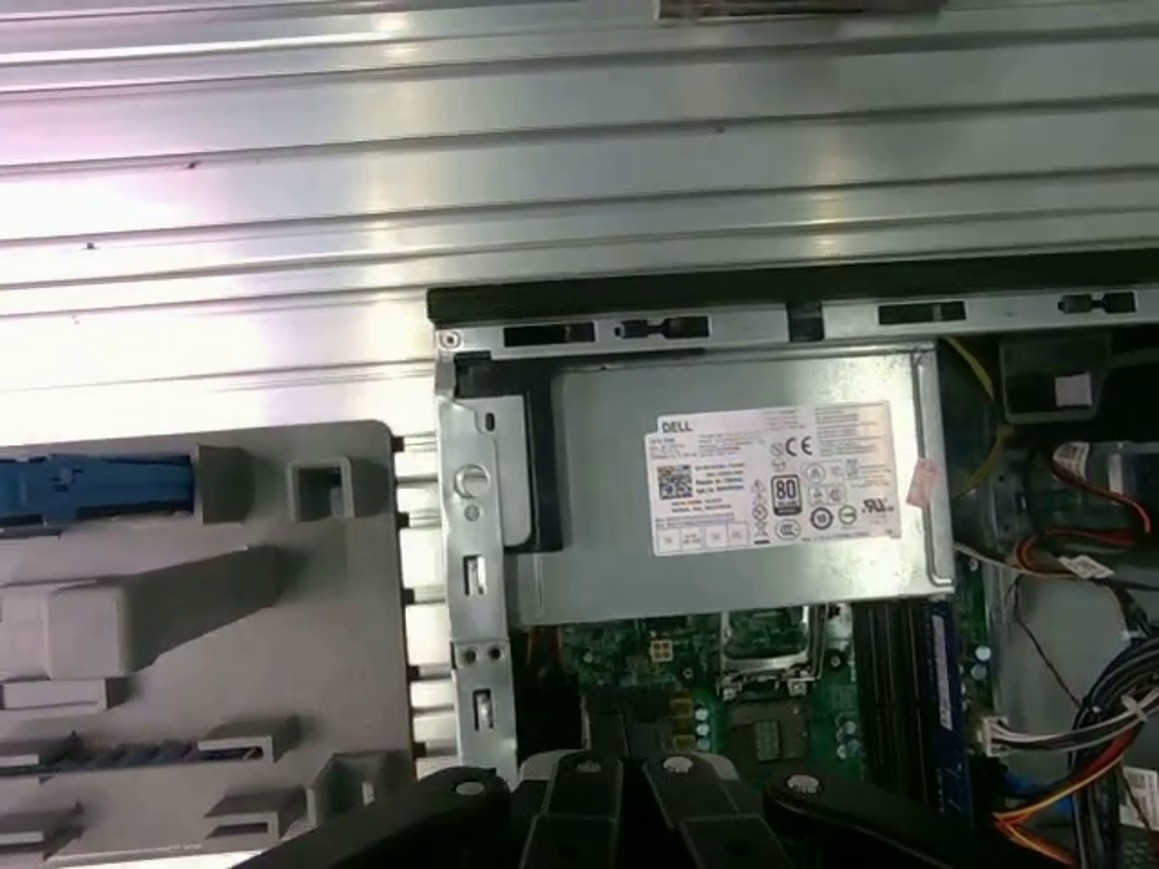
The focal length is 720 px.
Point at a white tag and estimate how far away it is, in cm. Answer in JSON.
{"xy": [763, 478], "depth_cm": 22.1}
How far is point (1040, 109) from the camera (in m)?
0.393
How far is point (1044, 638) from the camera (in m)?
0.381
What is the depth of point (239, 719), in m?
0.359
